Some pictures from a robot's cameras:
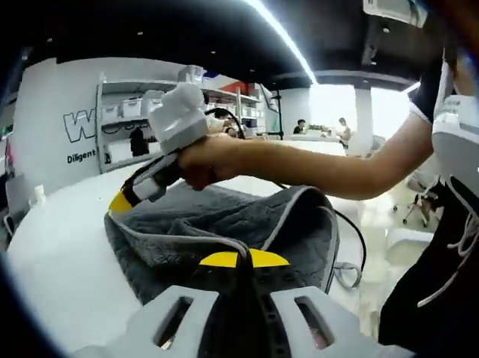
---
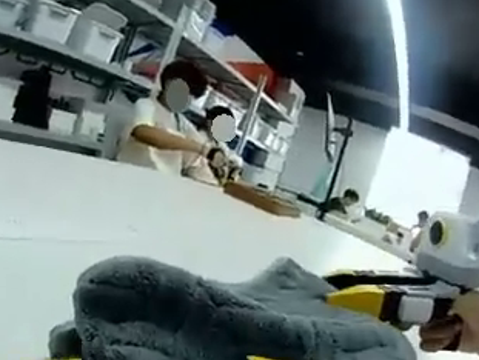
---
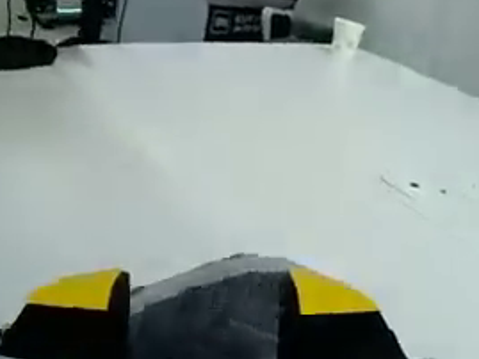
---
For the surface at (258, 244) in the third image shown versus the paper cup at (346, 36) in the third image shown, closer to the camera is the surface at (258, 244) in the third image shown.
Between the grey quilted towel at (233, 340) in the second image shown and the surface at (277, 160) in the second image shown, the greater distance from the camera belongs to the surface at (277, 160) in the second image shown.
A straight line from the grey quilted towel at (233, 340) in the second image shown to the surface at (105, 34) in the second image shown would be 2.28 m long.
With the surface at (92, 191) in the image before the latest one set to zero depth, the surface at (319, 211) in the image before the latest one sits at 1.74 m.
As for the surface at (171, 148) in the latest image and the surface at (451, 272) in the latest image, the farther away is the surface at (171, 148) in the latest image.
